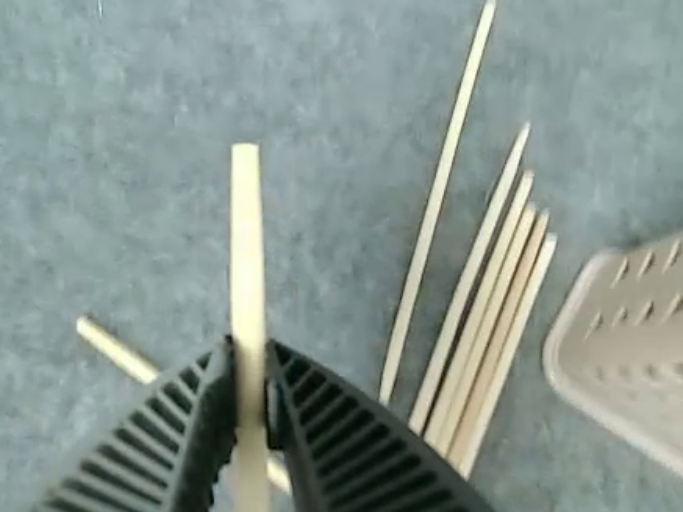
Depth check: is the spot at pixel (668, 69) in front of the spot at pixel (166, 334) from the camera's point of view? Return a boolean.
Answer:
false
Depth to the spot at pixel (480, 281), please.
Answer:
309 millimetres
Need to know the nearer one: the spot at pixel (193, 230) or the spot at pixel (561, 127).
Answer:
the spot at pixel (193, 230)
Say whether the spot at pixel (432, 124) is located less than 150 millimetres from the camera that shot this. Return a boolean.
Answer:
false
What distance is the spot at pixel (649, 495) from the camera at?
Answer:
302 millimetres
